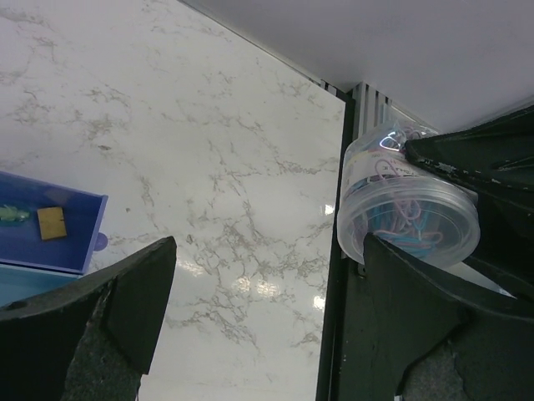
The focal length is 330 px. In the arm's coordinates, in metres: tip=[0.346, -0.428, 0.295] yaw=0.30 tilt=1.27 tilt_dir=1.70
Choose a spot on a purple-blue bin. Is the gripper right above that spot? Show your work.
Purple-blue bin: at (22, 248)
Going straight down, the gripper lands at: (158, 289)
Error right in the image: about -0.137 m
Error up in the image: about 0.033 m
Image right, in the arm's axes = (cos(yaw), sin(yaw)) = (cos(0.30), sin(0.30)) = (0.955, 0.296)
Image up, in the arm's axes = (-sin(yaw), cos(yaw)) = (-0.296, 0.955)
Move = error right * image right + error up * image up = -0.137 * (0.955, 0.296) + 0.033 * (-0.296, 0.955) = (-0.141, -0.009) m
Goal = tip + move = (0.346, -0.428) + (-0.141, -0.009) = (0.205, -0.437) m
Distance to move = sqrt((-0.141)^2 + (-0.009)^2) = 0.141 m
Lined up (within 0.02 m)? 0.141 >= 0.02, so no
